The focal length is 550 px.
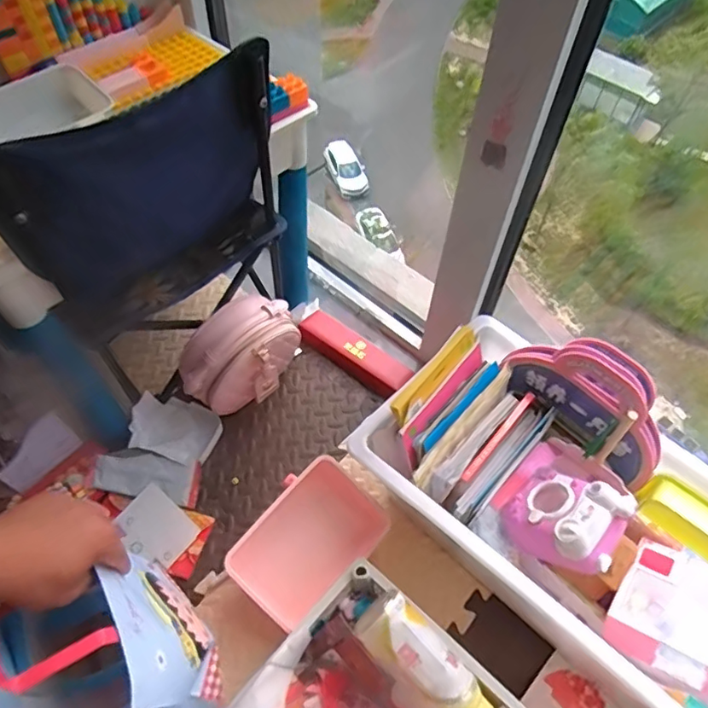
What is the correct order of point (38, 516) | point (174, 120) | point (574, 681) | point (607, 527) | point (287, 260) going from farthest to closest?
point (287, 260)
point (574, 681)
point (607, 527)
point (174, 120)
point (38, 516)

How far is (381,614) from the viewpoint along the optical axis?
60.2 cm

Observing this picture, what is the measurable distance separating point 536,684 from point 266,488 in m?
0.438

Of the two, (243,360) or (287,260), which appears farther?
(287,260)

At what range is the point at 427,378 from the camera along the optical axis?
2.240 feet

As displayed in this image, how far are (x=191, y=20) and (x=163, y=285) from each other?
0.391 meters

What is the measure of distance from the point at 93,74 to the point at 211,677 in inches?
30.13

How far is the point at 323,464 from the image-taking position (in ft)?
2.440

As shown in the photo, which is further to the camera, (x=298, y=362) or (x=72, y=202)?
(x=298, y=362)

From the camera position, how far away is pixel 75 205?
51.6 cm

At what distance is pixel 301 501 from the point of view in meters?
0.727

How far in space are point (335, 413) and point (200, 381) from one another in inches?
9.01

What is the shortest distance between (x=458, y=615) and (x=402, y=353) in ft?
1.360

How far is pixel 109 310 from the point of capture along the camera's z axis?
680 millimetres

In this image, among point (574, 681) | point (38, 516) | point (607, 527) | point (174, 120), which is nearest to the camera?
point (38, 516)

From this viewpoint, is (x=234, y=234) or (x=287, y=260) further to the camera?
(x=287, y=260)

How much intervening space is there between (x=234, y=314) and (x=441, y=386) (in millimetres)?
312

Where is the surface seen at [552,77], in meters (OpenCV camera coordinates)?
(0.183, -0.255, 0.506)

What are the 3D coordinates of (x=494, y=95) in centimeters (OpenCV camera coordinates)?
(14.3, -26.3, 55.8)

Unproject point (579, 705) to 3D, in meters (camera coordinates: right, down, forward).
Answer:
(0.278, 0.433, 0.676)

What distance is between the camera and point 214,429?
86.9 cm

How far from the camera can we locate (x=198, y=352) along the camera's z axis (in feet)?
2.520

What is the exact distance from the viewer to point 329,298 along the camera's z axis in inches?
39.97
